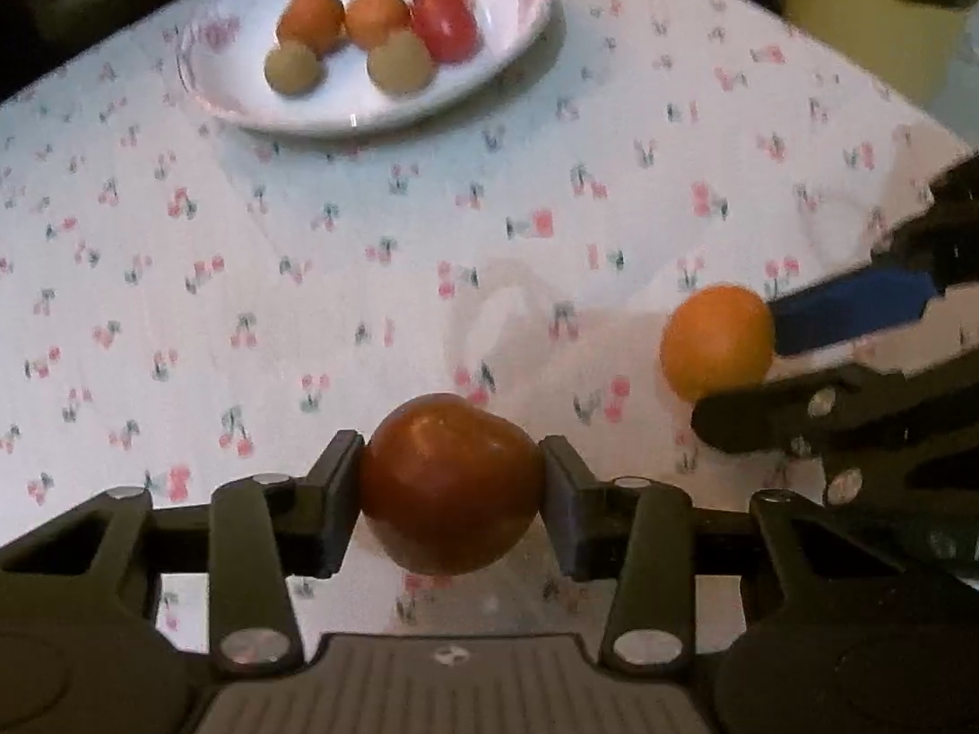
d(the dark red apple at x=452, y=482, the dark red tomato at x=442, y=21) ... 220 mm
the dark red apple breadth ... 37 mm
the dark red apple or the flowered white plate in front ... the dark red apple
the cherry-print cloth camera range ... 253 mm
